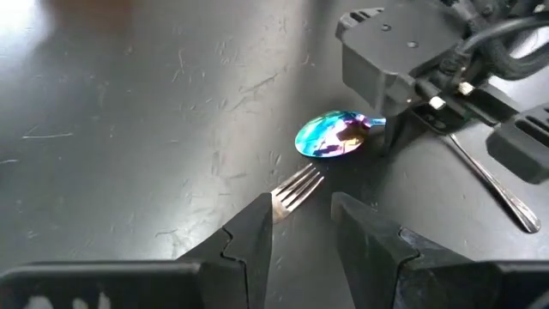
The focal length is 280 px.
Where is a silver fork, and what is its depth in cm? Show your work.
Position in the image: (294, 190)
Edges: (283, 182), (301, 202)
Size in pixels = √((301 - 283)² + (202 - 182)²) = 27 px
True size ≈ 2.3 cm
Depth = focal length × true size / size in pixels = 280 × 2.3 / 27 = 23.9 cm
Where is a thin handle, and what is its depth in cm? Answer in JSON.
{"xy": [530, 222], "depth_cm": 24.6}
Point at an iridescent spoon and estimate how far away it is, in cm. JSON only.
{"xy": [332, 134], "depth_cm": 24.1}
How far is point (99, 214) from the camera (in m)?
0.213
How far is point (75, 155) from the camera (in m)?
0.231
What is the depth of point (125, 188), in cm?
22.4
